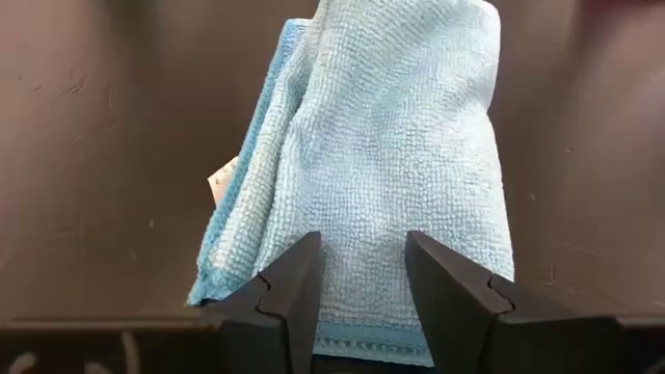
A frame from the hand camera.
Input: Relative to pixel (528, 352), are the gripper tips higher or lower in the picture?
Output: higher
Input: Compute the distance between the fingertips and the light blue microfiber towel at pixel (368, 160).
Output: 1.4 inches
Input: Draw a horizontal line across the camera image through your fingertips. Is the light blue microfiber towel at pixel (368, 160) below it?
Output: no
